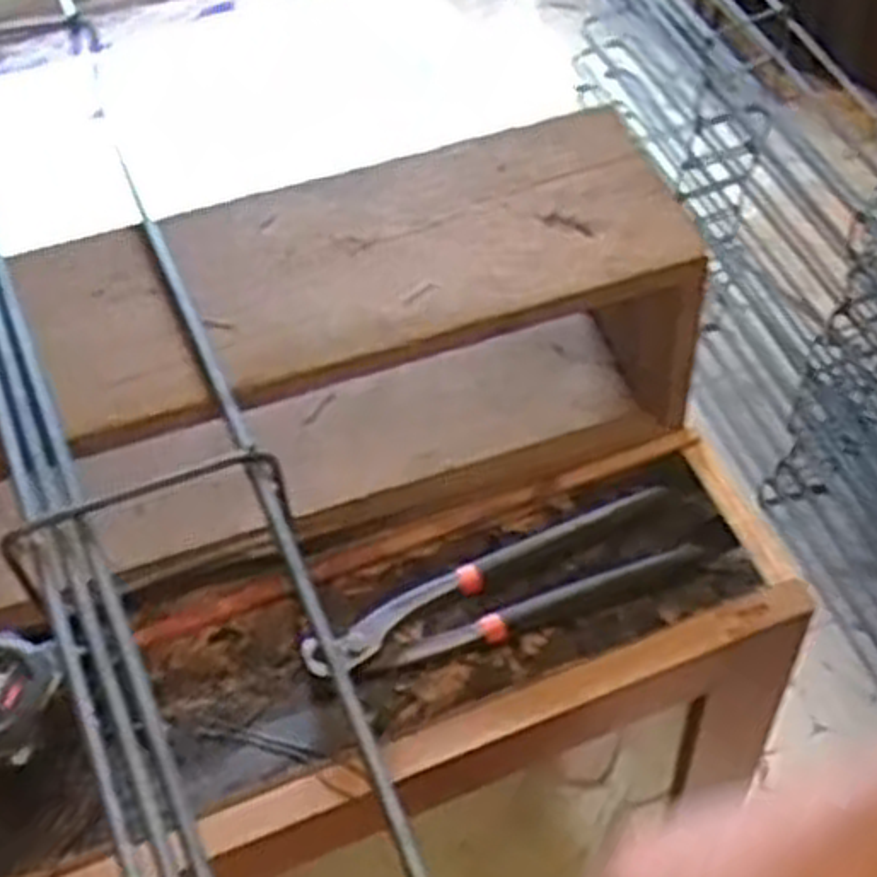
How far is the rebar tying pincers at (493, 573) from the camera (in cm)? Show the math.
Edge pixels: (299, 648), (667, 500)
Actual size ≈ 21.3 cm
Apparent size = √((667 - 299)² + (648 - 500)²) = 397 px
Focal length ≈ 1200 px
Distance from the camera = focal length · actual size / apparent size = 1200 · 21.3 / 397 = 64.4 cm
